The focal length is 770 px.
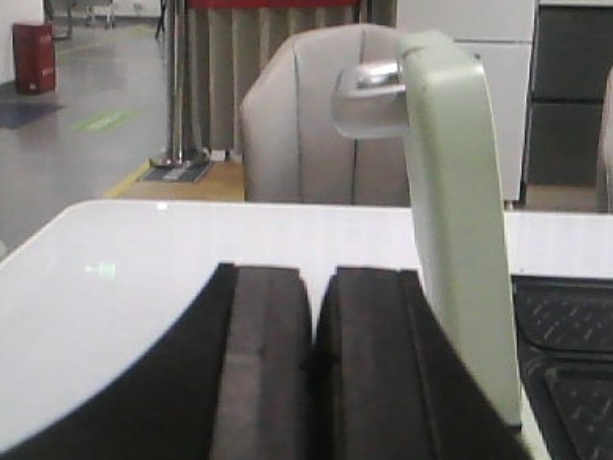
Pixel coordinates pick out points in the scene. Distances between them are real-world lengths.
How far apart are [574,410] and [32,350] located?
0.391m

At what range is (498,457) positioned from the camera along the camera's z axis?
0.079m

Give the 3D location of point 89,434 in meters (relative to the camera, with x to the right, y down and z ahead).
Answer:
(-0.021, 0.019, 0.078)

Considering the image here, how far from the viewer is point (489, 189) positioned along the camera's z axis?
0.317m

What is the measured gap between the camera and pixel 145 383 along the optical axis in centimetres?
8.7

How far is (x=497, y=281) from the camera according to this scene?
328 millimetres

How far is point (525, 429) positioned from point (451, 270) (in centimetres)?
11.9

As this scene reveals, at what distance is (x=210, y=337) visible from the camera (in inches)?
3.79

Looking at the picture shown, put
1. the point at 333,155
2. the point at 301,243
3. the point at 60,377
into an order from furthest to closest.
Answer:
the point at 333,155 > the point at 301,243 > the point at 60,377

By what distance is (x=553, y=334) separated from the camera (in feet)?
1.687

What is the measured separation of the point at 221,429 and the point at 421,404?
2.2 centimetres

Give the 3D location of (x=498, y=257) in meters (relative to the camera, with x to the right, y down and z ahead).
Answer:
(0.080, 0.011, 0.325)

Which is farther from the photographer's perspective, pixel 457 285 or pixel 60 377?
pixel 60 377

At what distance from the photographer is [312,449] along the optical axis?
81 millimetres

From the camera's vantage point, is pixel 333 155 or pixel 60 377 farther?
pixel 333 155

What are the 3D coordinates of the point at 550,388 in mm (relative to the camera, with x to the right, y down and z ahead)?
(137, 88, 447)

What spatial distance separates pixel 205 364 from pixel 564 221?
872mm

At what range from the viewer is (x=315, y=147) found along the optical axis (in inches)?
64.53

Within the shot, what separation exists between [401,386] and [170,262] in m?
0.700

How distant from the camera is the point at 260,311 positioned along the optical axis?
0.103 meters

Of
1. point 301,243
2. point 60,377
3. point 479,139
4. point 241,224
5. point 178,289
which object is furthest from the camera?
point 241,224

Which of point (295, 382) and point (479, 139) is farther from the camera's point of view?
point (479, 139)

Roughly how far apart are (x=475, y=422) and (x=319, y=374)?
20mm
